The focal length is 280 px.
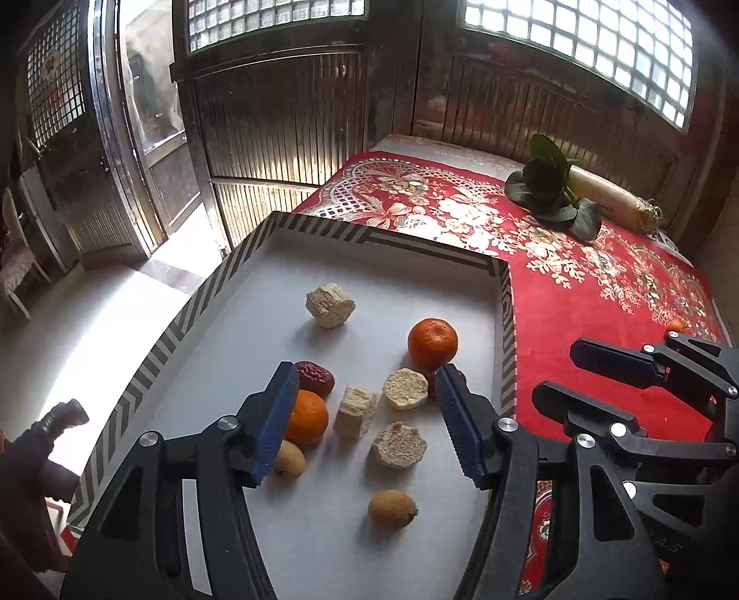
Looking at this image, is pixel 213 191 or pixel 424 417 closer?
pixel 424 417

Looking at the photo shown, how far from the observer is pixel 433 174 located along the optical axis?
1.350 feet

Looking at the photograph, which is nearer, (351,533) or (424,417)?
(351,533)

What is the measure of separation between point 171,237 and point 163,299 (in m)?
0.622

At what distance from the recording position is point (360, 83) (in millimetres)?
534

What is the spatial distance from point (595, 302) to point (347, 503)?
30.7cm

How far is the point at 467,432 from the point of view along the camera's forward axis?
7.8 centimetres

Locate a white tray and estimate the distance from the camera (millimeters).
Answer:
(397, 259), 250 millimeters

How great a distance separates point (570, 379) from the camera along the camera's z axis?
18.4 cm

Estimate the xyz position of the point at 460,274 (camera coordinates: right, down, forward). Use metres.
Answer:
(0.083, -0.024, 0.240)

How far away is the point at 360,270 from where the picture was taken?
0.250 meters

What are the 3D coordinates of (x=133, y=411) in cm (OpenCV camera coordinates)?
(-15.3, 7.2, 12.9)

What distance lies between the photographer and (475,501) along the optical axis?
128mm

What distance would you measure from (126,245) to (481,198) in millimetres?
2011

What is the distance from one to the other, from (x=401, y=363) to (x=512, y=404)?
0.081 meters

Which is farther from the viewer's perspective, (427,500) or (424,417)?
(424,417)

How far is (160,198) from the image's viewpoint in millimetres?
1435

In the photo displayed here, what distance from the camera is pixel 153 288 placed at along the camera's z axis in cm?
127.1
